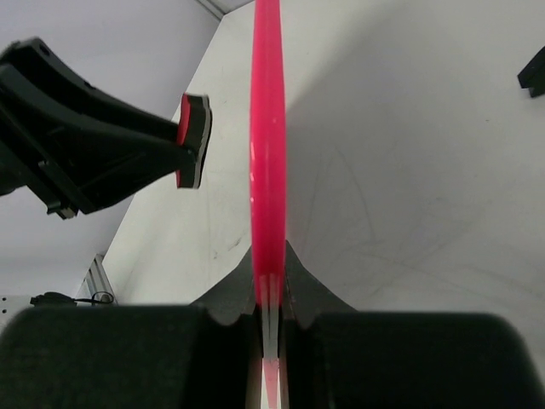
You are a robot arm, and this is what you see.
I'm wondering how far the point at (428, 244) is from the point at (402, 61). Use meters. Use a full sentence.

Measured in 3D, the distance from the point at (402, 61) to the point at (428, 244) is 0.202 m.

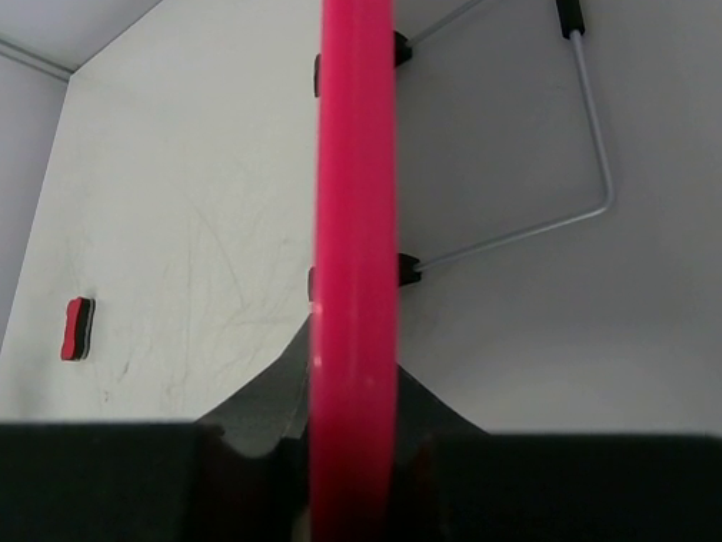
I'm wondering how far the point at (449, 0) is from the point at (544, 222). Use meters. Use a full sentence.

Measured in 3D, the distance from the point at (544, 222) to the point at (449, 0) is 0.166 m.

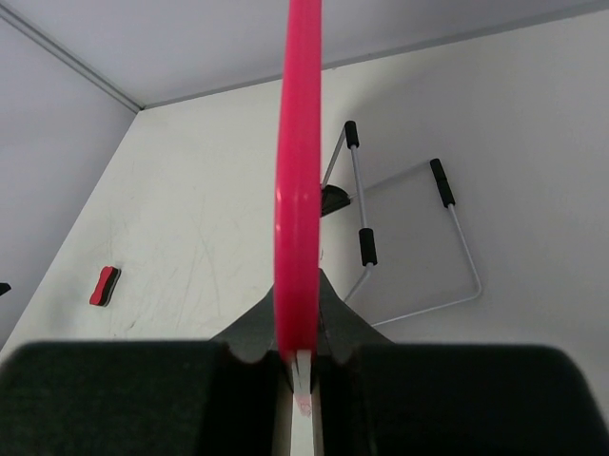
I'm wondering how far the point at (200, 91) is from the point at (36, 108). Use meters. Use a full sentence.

Measured in 3D, the distance from the point at (36, 108) to the point at (200, 91) is 0.424 m.

